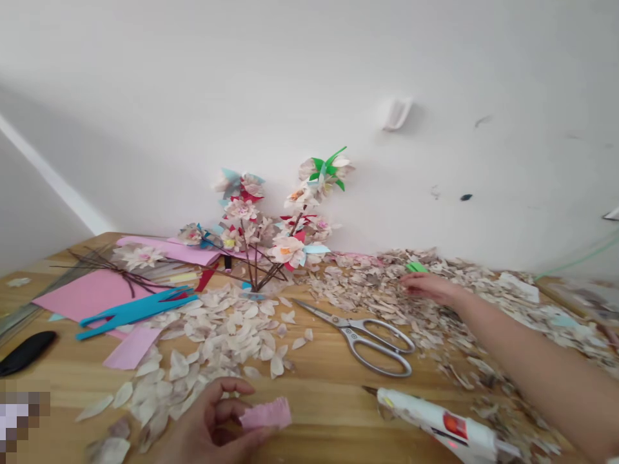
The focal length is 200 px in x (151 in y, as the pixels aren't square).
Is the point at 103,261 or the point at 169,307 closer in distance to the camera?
the point at 169,307

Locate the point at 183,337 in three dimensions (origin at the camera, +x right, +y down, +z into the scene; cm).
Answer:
(-19.1, 21.4, 30.3)

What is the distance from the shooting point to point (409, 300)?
1.474 ft

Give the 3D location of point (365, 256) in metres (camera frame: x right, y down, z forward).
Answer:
(0.159, 0.093, 0.585)

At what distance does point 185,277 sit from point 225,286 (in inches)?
3.62

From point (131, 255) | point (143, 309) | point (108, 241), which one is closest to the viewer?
point (143, 309)

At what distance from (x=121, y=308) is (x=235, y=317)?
0.576 ft

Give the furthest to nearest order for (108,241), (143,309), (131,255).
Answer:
(108,241) > (131,255) > (143,309)

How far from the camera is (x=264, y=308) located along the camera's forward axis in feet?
1.215

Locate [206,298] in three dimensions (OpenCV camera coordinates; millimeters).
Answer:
(-191, 164, 373)

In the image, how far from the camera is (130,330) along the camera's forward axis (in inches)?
11.62

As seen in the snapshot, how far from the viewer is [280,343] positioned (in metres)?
0.317

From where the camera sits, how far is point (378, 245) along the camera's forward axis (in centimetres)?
58.8

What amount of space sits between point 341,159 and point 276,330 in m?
0.400

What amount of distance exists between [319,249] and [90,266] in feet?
1.605

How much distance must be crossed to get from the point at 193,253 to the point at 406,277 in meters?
0.485

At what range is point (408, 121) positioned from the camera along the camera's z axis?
38.2 cm

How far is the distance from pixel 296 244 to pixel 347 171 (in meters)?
0.193

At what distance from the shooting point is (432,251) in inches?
22.90

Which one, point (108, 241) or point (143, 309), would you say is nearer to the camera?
point (143, 309)

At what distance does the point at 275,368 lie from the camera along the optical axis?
28.2 centimetres

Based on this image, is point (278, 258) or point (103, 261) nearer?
point (278, 258)

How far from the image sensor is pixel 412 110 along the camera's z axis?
0.369m
